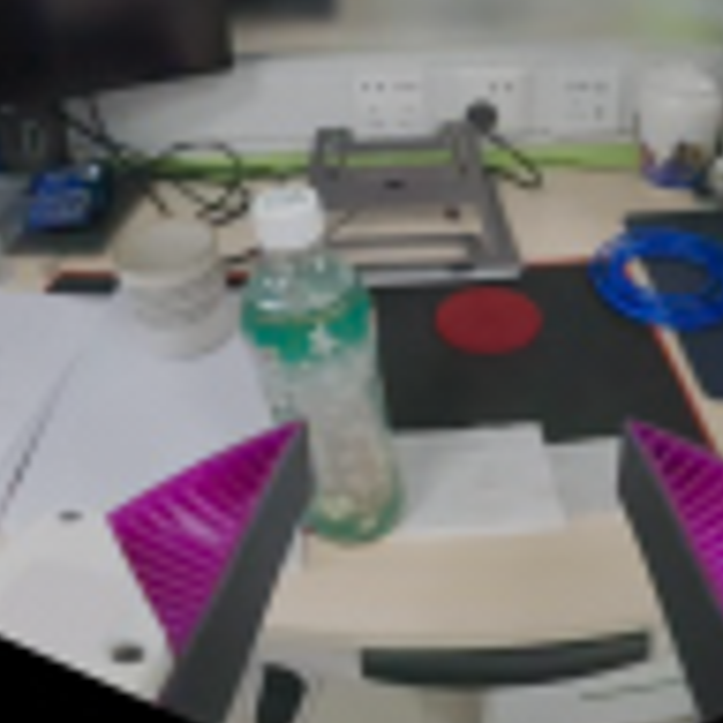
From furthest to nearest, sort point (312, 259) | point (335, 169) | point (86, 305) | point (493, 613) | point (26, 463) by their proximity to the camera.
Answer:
1. point (335, 169)
2. point (86, 305)
3. point (26, 463)
4. point (493, 613)
5. point (312, 259)

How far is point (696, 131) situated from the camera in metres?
0.596

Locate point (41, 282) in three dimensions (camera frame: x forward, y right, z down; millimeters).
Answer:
(650, -346, -62)

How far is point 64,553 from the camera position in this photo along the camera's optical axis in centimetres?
9.9

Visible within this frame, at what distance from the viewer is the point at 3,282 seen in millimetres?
656

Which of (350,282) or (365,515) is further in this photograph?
(365,515)

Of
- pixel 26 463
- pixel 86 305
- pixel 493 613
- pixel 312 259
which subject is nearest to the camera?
pixel 312 259

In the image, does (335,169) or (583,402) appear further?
(335,169)

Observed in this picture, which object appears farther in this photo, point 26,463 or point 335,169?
point 335,169

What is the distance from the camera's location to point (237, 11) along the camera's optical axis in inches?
27.23

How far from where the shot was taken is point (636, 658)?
0.353 meters

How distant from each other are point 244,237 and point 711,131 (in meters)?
0.517

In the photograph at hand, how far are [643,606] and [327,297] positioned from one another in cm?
24.2

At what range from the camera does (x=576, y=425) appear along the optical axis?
447 millimetres

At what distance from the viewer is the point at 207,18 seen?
2.063 feet

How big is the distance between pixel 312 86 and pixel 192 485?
682 mm

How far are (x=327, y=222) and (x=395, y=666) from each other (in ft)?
1.460

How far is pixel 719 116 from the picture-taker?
59.6 centimetres

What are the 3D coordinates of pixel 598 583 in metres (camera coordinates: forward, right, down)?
(0.347, 0.127, 0.135)

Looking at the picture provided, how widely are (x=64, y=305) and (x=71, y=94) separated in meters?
0.245

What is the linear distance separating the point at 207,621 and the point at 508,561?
1.012ft

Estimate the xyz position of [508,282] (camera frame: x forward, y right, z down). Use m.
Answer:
(0.589, 0.133, -0.070)

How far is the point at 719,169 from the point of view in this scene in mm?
563
